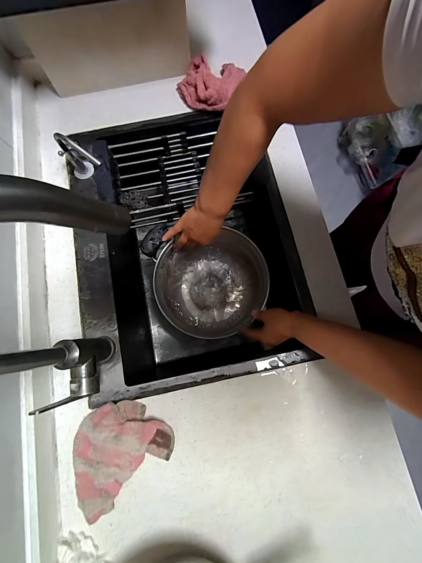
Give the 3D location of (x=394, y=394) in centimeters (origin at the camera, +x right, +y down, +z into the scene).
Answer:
(22.0, 13.6, 29.8)

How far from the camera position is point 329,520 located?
15.83 inches

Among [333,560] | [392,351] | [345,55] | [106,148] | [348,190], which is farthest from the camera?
[348,190]

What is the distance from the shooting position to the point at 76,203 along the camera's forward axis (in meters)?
0.154

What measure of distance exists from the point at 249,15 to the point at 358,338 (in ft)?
2.774

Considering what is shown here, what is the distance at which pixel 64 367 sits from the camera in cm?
33.9

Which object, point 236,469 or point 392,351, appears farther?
point 236,469

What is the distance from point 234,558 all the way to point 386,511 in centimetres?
25.8

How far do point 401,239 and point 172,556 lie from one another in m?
0.552

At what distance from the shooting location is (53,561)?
1.248 ft

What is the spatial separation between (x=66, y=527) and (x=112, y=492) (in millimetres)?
95

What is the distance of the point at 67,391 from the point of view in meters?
0.449

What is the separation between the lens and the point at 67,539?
0.392 metres

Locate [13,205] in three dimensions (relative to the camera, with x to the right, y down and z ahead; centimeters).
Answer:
(-9.7, -3.7, 12.2)

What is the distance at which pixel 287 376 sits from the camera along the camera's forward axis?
45.4cm

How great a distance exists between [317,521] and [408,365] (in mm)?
311

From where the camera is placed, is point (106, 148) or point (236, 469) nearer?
point (236, 469)

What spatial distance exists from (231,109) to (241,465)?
54.2cm

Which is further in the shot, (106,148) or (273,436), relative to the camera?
(106,148)

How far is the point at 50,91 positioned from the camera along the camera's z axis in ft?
1.972

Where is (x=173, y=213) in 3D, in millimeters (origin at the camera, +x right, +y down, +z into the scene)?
(-90, -164, 600)

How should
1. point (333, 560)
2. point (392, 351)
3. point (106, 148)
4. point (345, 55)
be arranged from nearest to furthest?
point (345, 55)
point (392, 351)
point (333, 560)
point (106, 148)

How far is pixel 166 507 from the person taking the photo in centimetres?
41.0
